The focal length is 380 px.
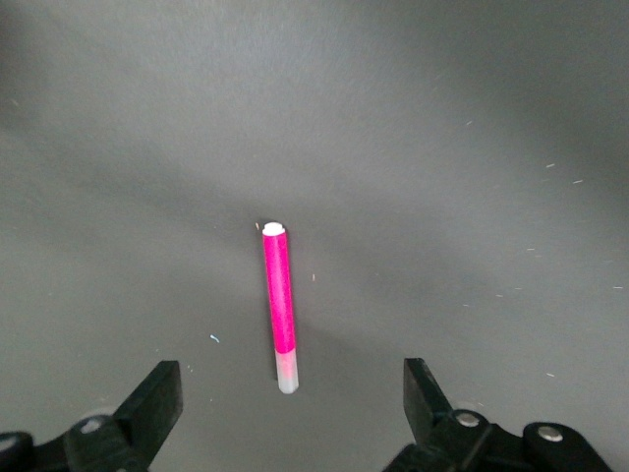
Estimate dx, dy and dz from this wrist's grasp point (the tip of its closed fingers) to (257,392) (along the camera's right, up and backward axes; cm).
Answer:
(-4.0, -6.4, -15.0)

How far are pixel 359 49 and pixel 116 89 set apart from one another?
0.16 meters

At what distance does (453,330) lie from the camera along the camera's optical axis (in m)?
0.29

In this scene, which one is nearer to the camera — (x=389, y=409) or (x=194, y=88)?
(x=194, y=88)

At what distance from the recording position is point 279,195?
10.41 inches

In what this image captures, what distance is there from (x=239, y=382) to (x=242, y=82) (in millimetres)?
229

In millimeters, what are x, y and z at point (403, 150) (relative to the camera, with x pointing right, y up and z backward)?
(57, 60, -254)

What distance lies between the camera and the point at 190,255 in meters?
0.28

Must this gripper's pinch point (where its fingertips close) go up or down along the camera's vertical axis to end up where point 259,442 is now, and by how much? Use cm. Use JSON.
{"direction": "down", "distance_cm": 11.4}

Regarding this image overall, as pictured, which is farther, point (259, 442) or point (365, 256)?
point (259, 442)

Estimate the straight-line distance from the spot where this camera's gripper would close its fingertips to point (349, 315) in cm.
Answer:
13.2

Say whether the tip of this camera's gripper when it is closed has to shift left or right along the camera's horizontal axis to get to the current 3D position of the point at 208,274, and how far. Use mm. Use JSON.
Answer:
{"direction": "left", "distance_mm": 71}

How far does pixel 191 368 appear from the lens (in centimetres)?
30.8

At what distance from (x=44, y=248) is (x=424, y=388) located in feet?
0.94

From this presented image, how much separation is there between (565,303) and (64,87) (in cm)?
38.4

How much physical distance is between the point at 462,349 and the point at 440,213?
113 mm

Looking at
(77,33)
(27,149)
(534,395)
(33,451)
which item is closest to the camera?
(33,451)

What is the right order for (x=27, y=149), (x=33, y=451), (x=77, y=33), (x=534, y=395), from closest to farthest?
(x=33, y=451) < (x=77, y=33) < (x=27, y=149) < (x=534, y=395)

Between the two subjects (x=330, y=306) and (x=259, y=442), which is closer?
(x=330, y=306)

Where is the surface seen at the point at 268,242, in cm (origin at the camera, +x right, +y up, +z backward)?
(-3.3, -0.1, -26.0)

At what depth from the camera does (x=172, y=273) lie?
0.28 meters

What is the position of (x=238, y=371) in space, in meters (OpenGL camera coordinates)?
(-0.064, -0.106, -0.308)

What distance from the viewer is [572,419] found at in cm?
31.8

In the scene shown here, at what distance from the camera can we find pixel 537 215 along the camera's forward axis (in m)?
0.27

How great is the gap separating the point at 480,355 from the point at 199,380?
0.23 metres

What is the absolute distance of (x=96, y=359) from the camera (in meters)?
0.31

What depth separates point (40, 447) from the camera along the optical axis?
4.09 inches
